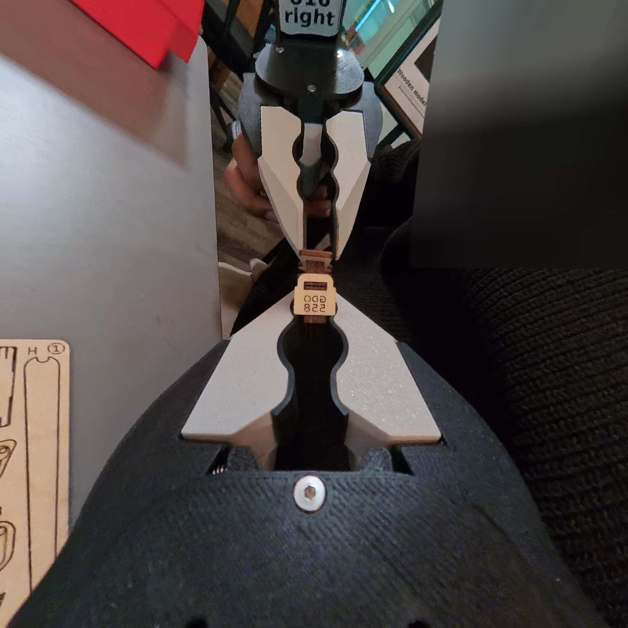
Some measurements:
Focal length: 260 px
### Is it the wooden parts sheet at (37,442) or the grey table at (102,237) that's farther from the camera?
The grey table, it's more distant.

### Quick one: depth of pixel (24,568) (m)? No need to be exact.
I'd say 0.07 meters.

### distance camera pixel (23,5)
Report lengths in m. No need to be exact.
Close to 0.18 meters.

